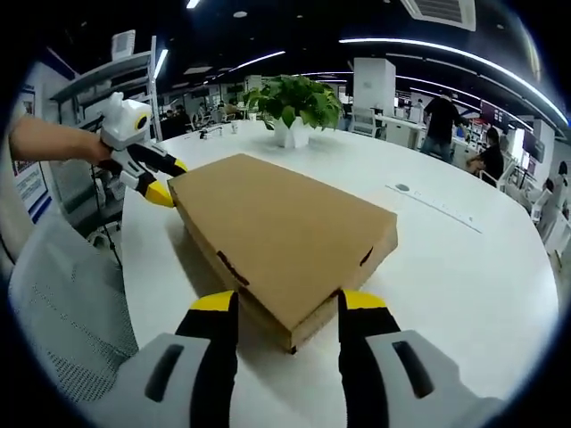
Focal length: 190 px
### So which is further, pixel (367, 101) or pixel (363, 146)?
pixel (367, 101)

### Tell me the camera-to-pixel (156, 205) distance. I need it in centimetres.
37.8cm

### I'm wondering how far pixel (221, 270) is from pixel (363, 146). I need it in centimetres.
81.7cm

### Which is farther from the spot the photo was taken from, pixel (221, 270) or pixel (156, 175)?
pixel (156, 175)

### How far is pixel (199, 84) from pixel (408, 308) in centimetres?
730.6cm

